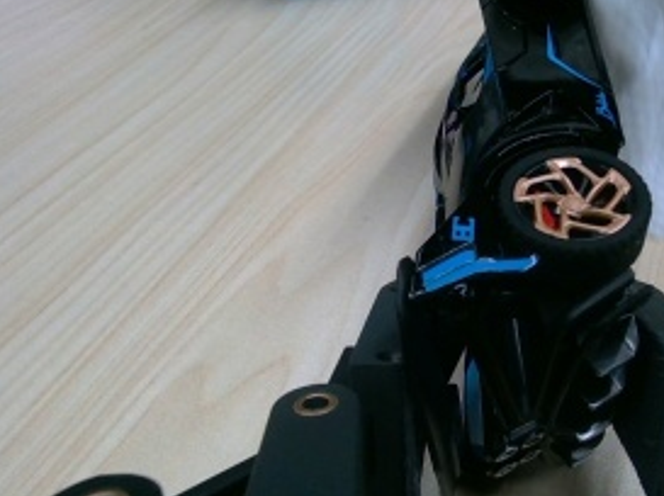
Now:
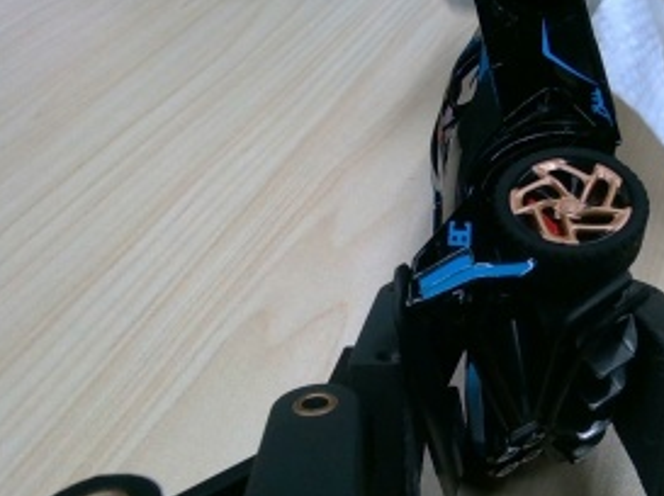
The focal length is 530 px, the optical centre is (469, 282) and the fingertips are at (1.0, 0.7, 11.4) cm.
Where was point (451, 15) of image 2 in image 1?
[420, 42]
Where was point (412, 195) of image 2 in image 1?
[364, 241]
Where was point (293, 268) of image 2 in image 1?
[235, 316]
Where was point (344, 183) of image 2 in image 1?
[295, 224]
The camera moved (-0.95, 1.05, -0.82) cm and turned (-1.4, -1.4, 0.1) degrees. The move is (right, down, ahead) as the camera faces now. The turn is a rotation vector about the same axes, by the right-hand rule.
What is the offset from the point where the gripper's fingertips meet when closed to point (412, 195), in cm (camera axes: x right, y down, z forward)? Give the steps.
Same point in image 1: (364, 241)
Lens distortion: small
Corrected for the turn = (364, 241) rotated by (1.4, 1.4, -0.1) degrees = (377, 228)
Shift in x = 377 - 412 = -35 px
Pixels from centre = 377 - 469 = -92 px
Depth = (focal length * move right - pixels from centre * move ahead) / shift = (530 * (-0.95) - (-92) * (-0.82)) / (-35) = (-503.5 - 75.44) / (-35) = -578.94 / (-35) = 16.5 cm
Right of the camera = (x - centre x) * depth / focal length = (412 - 469) * 16.5 / 530 = -1.8 cm
Down from the camera = (y - centre y) * depth / focal length = (195 - 282) * 16.5 / 530 = -2.7 cm
From the fingertips = (right, down, depth) - fingertips = (-1.8, -2.7, 16.5) - (1.0, 0.7, 11.4) = (-2.8, -3.4, 5.1) cm
Is that point where the fingertips would close? no
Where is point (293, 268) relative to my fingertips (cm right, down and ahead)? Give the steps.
Same point in image 1: (235, 316)
Lens distortion: small
Corrected for the turn = (235, 316) rotated by (1.4, 1.4, -0.1) degrees = (251, 303)
Shift in x = 251 - 293 = -42 px
Pixels from centre = 251 - 469 = -218 px
Depth = (focal length * move right - pixels from centre * move ahead) / shift = (530 * (-0.95) - (-218) * (-0.82)) / (-42) = (-503.5 - 178.76) / (-42) = -682.26 / (-42) = 16.2 cm
Right of the camera = (x - centre x) * depth / focal length = (293 - 469) * 16.2 / 530 = -5.4 cm
Down from the camera = (y - centre y) * depth / focal length = (268 - 282) * 16.2 / 530 = -0.4 cm
From the fingertips = (right, down, depth) - fingertips = (-5.4, -0.4, 16.2) - (1.0, 0.7, 11.4) = (-6.4, -1.1, 4.8) cm
Is that point where the fingertips would close? no
